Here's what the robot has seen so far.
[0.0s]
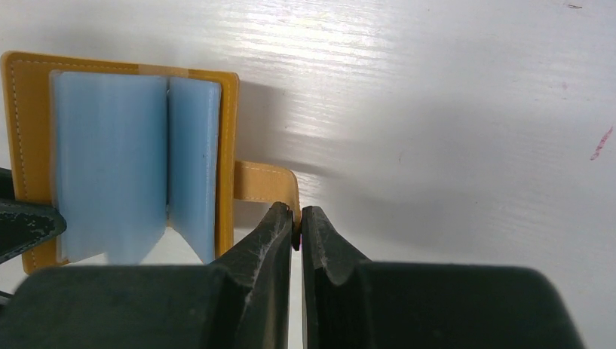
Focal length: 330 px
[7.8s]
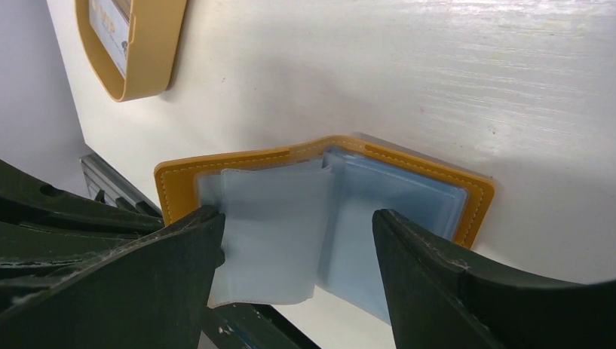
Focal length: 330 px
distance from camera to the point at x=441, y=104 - 0.141 m
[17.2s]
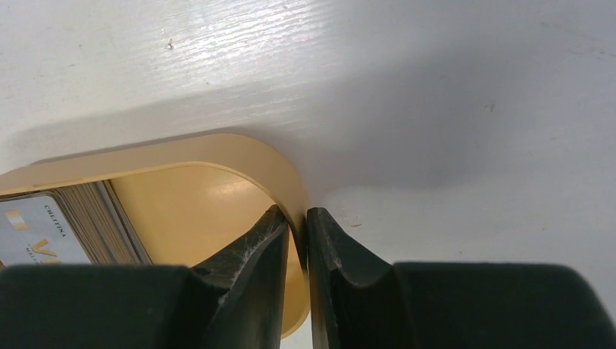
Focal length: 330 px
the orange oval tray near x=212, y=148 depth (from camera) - 0.145 m
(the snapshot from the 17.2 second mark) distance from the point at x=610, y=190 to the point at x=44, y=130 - 0.286 m
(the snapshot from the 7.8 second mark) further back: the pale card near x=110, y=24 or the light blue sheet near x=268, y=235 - the pale card
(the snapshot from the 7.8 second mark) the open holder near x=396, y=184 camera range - 0.147 m
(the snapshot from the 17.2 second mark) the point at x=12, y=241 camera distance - 0.160 m
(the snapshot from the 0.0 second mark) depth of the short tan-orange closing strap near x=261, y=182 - 0.160 m
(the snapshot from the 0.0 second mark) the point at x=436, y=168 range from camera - 0.178 m
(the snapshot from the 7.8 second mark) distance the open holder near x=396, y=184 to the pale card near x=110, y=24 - 0.265 m
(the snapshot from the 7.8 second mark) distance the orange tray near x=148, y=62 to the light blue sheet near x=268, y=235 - 0.183 m
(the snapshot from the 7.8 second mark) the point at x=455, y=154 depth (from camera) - 0.143 m
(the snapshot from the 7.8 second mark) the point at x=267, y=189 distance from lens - 0.147 m
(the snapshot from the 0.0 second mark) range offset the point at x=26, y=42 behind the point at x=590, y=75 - 0.057 m
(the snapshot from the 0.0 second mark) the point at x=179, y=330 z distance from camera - 0.030 m
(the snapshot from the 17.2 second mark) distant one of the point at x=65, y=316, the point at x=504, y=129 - the point at x=504, y=129
